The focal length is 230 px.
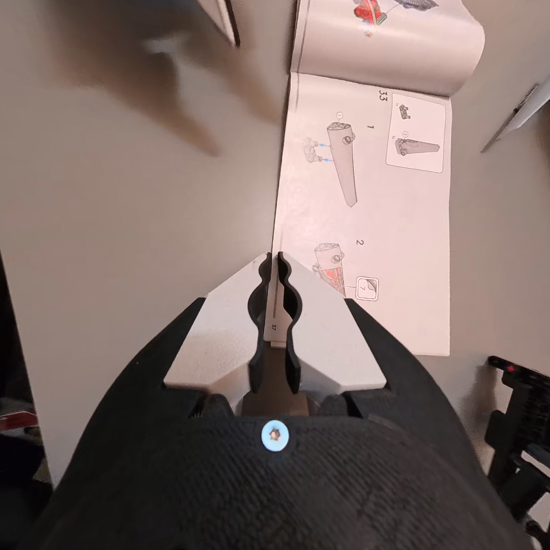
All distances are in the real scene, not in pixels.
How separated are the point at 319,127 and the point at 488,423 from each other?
0.231 metres

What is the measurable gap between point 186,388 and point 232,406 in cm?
1.8

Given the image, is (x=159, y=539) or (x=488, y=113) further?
(x=488, y=113)

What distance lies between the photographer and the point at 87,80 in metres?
0.153

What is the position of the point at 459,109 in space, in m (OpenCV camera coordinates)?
(0.145, -0.130, 0.181)

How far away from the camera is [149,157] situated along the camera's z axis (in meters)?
0.154

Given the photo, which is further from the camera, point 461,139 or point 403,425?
point 461,139

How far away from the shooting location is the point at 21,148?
0.145 meters

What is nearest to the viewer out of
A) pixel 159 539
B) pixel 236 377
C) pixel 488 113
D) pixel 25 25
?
pixel 159 539

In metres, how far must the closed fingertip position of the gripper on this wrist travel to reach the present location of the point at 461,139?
0.173

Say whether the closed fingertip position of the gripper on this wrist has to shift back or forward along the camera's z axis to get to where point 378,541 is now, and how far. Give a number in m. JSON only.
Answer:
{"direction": "back", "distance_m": 0.115}

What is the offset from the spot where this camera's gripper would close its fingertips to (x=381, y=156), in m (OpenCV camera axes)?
(0.079, -0.073, 0.018)

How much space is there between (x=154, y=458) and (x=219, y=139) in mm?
174

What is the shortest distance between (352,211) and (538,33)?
23.5 centimetres

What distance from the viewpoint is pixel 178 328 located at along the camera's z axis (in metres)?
0.081

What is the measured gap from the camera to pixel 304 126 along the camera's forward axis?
166mm

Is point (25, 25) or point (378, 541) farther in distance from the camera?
point (25, 25)

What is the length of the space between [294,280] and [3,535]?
50.4 centimetres

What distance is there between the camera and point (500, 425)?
0.470 feet

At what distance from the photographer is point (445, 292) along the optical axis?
16.7 cm

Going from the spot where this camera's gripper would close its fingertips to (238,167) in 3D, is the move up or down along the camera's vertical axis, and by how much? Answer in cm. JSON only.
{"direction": "up", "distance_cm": 6.0}

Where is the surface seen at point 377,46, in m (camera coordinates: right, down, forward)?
(0.072, -0.161, 0.162)

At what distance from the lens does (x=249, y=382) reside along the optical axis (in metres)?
0.074

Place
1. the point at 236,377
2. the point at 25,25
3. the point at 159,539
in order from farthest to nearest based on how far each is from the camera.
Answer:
1. the point at 25,25
2. the point at 236,377
3. the point at 159,539

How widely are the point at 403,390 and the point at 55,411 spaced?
0.607ft

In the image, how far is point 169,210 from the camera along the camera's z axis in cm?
15.2

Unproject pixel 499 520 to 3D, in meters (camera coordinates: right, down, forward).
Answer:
(0.041, 0.045, 0.042)
